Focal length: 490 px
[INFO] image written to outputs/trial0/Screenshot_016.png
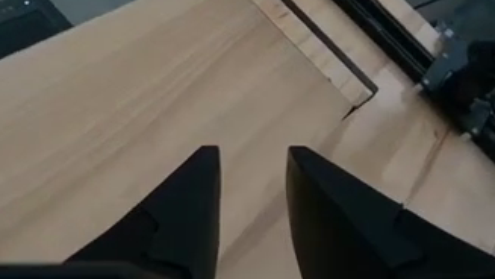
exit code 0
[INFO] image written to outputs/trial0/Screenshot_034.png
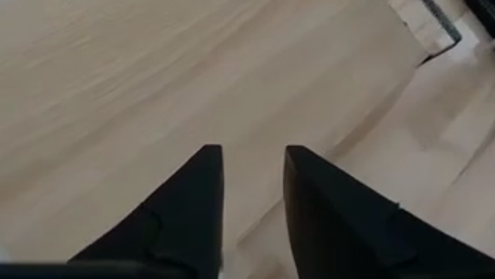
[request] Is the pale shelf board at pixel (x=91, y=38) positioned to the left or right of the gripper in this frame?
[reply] left
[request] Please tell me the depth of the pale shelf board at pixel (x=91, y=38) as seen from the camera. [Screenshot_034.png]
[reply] 30.1 centimetres
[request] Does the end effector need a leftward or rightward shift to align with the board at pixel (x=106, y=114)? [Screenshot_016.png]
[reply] left
